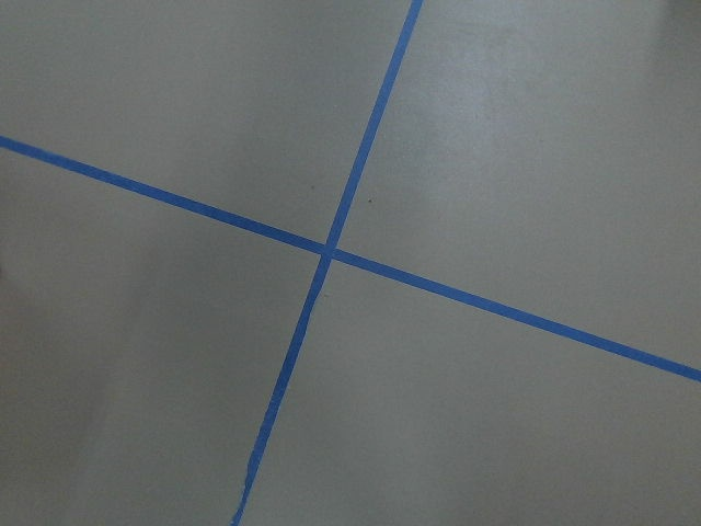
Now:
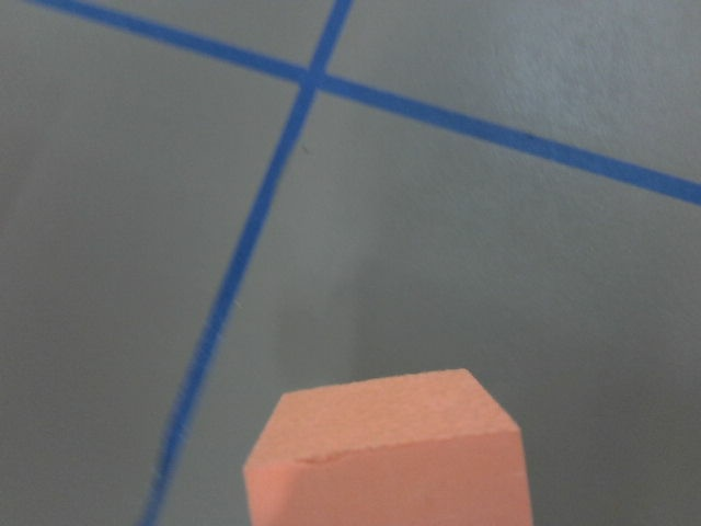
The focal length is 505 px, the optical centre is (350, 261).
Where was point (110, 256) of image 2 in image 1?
[202, 362]
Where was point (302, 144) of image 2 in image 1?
[322, 289]
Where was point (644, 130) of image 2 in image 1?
[511, 284]
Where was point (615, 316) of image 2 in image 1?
[496, 386]
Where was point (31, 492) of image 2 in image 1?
[163, 511]
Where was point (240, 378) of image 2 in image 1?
[293, 432]
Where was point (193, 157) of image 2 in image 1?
[253, 297]
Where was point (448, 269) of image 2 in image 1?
[409, 363]
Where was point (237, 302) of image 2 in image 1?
[287, 388]
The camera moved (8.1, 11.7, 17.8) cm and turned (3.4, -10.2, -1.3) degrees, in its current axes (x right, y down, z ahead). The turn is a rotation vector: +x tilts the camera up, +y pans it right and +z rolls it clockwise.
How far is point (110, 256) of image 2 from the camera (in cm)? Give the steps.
In image 1: (202, 362)
Lens distortion: small
With the camera's turn undone = (202, 362) rotated by (-3.4, 10.2, 1.3) degrees = (292, 387)
Shift in x = 292 − 110 = 182 px
Pixels from centre = 292 − 350 = -58 px
Depth = (focal length × move right − pixels from centre × move ahead) / shift = (505 × 8.1 − (-58) × 17.8) / 182 = (4090.5 − (-1032.4)) / 182 = 5122.9 / 182 = 28.1 cm
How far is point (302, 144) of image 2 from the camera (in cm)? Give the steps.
In image 1: (322, 289)
Lens distortion: small
With the camera's turn undone = (322, 289) rotated by (-3.4, 10.2, 1.3) degrees = (411, 320)
Shift in y = 320 − 144 = 176 px
Pixels from centre = 320 − 261 = 59 px
Depth = (focal length × move down − pixels from centre × move ahead) / shift = (505 × 11.7 − 59 × 17.8) / 176 = (5908.5 − 1050.2) / 176 = 4858.3 / 176 = 27.6 cm
